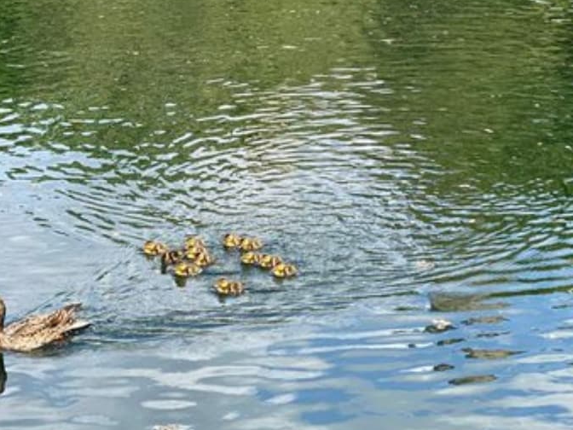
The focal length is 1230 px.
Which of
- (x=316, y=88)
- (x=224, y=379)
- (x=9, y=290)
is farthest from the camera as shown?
(x=316, y=88)

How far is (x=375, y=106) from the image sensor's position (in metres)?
25.2

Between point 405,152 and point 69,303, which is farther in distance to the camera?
point 405,152

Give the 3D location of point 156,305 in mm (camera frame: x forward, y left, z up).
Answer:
(15923, 1666, -1156)

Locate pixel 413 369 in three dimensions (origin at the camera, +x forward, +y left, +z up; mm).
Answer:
(13927, -1438, -1760)

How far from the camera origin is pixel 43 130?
954 inches

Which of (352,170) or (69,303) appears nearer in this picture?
(69,303)

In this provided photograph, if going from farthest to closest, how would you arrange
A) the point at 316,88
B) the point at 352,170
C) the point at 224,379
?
the point at 316,88
the point at 352,170
the point at 224,379

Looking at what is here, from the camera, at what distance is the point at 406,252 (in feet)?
56.4

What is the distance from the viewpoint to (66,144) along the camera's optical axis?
23.2 metres

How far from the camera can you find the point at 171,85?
90.0ft

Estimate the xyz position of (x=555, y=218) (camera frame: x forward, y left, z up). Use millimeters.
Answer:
(18464, -4072, -56)

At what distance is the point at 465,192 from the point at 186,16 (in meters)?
17.5

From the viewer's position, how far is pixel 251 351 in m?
14.6

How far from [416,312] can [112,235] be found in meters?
5.23

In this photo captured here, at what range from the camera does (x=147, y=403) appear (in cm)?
1358

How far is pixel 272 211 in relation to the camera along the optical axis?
18.9m

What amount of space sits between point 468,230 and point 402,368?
454 cm

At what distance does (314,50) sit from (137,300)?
52.9ft

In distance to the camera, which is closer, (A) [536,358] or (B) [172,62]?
(A) [536,358]

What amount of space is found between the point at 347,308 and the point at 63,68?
15607mm

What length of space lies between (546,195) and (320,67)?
10.7 metres

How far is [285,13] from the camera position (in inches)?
1422
